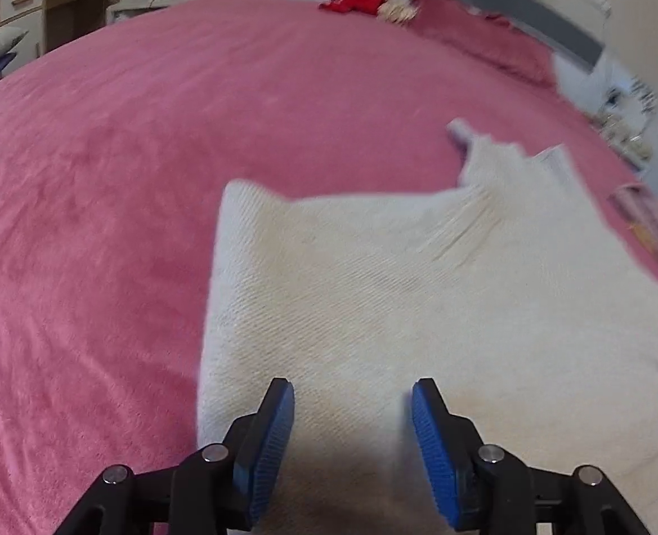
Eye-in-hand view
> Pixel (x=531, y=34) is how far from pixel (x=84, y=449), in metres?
2.053 m
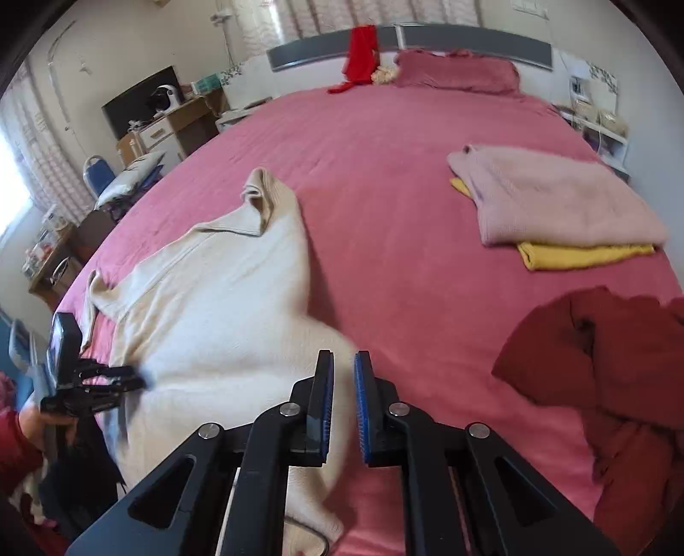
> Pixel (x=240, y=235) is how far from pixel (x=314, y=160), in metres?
0.306 m
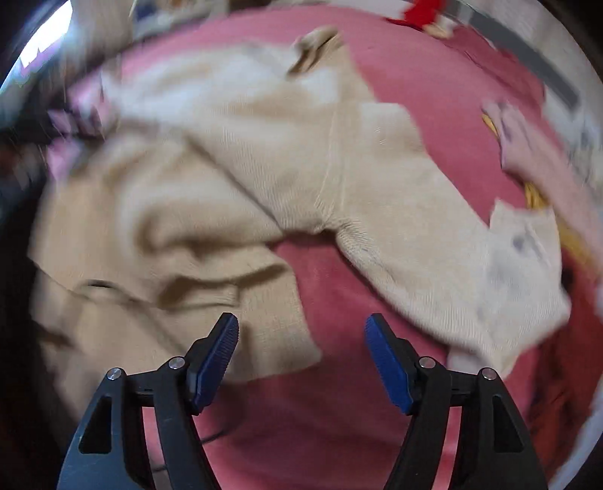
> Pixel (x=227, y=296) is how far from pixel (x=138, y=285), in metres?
0.062 m
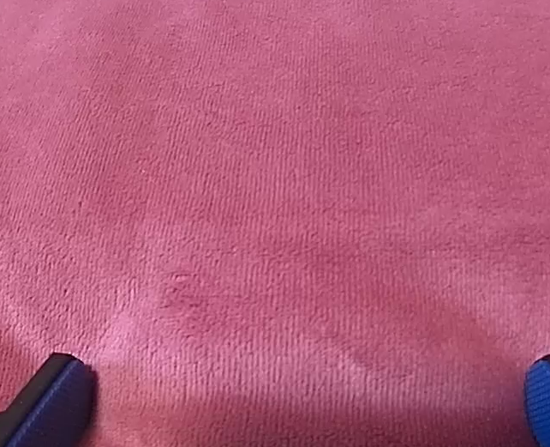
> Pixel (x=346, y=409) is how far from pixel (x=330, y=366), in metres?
0.009 m
